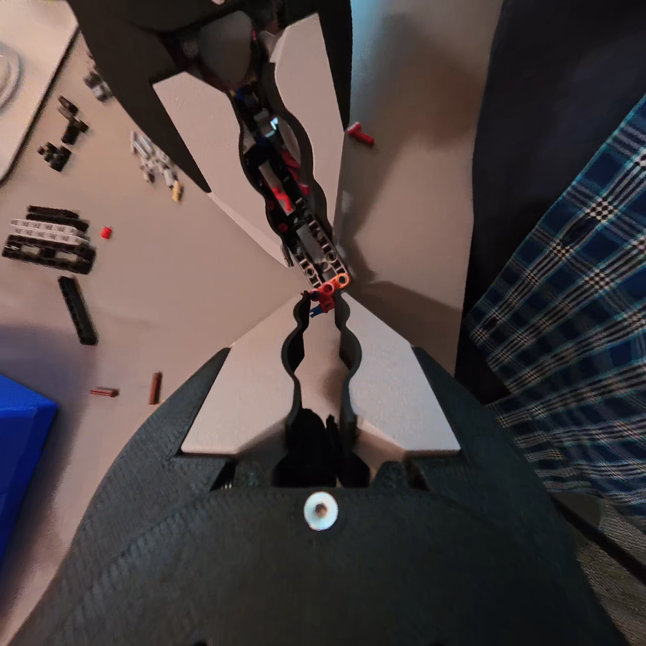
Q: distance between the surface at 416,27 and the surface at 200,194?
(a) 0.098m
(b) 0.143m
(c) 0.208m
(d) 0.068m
c
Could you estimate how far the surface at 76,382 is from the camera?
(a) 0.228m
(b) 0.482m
a
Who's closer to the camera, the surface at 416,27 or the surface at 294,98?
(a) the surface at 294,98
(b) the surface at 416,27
a
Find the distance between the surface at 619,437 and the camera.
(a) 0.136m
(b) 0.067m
a
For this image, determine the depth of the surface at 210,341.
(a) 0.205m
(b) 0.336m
a
